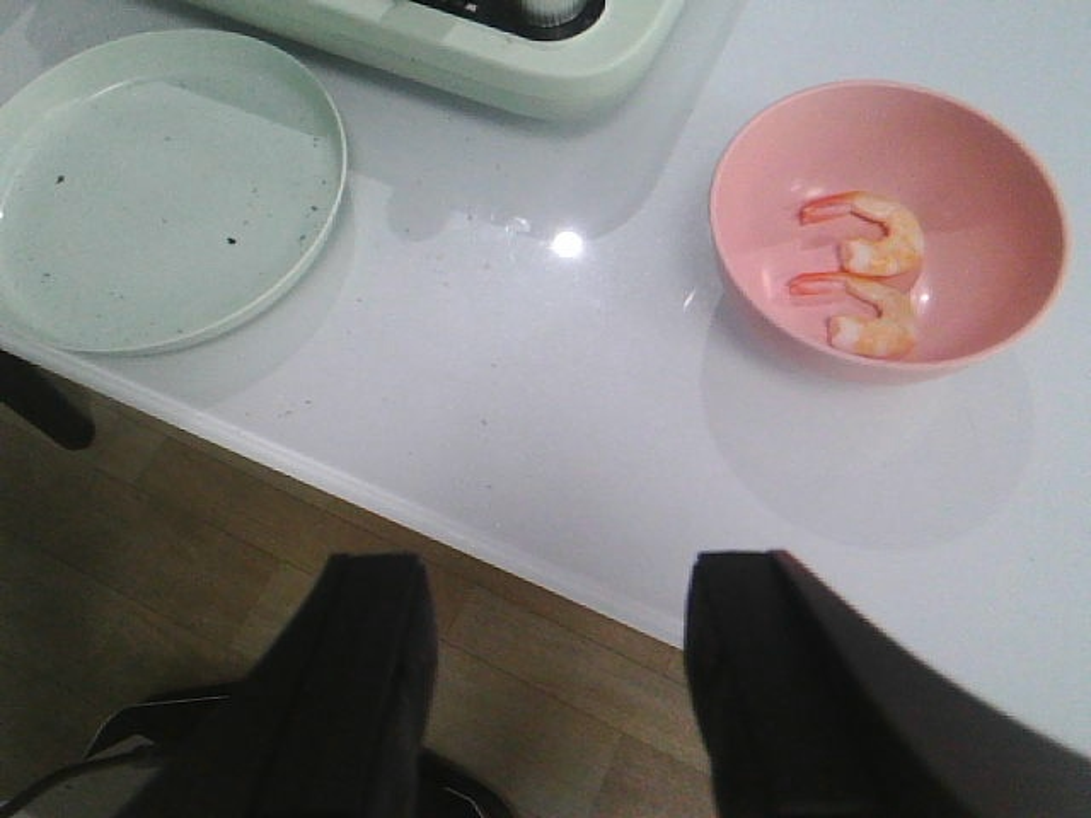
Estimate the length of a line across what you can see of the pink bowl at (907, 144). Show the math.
Real size ≈ 13.3 cm
Opposite edges: (720, 160), (1055, 291)
Size in pixels = √((1055 − 720)² + (291 − 160)²) = 360 px
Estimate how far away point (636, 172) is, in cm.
41.2
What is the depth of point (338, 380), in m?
0.373
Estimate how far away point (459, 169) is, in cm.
41.5
